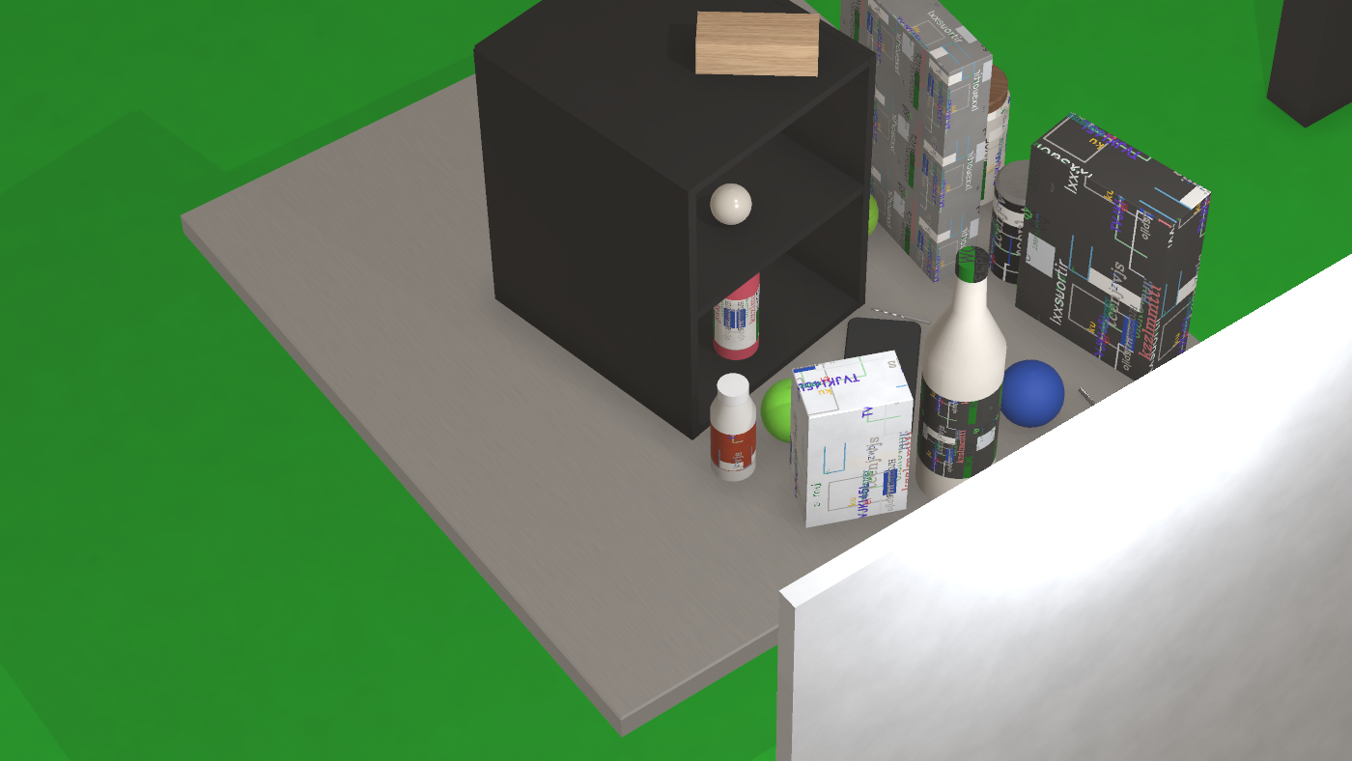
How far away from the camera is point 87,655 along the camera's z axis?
3.61 m

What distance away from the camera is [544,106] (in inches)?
108.61

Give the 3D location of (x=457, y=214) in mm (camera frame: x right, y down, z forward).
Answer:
(-231, -175, 3129)

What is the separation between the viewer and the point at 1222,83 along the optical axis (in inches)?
168.10

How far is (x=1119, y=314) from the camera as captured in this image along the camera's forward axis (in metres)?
2.91

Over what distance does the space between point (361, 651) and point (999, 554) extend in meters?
1.42

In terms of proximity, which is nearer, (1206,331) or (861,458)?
(861,458)

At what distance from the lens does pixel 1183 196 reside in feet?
9.21

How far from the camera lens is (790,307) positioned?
3.02 meters

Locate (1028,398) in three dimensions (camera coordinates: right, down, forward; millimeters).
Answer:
(341, 17, 2870)

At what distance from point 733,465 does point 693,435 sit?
69 millimetres

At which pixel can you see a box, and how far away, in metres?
(1110, 246), 2.862 metres

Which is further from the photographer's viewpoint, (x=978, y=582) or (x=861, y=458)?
(x=861, y=458)

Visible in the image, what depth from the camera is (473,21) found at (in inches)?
172.64

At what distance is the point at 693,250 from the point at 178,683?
3.819 feet

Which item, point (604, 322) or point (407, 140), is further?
point (407, 140)

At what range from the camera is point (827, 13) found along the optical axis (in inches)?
172.68

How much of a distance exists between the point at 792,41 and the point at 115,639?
1.35m
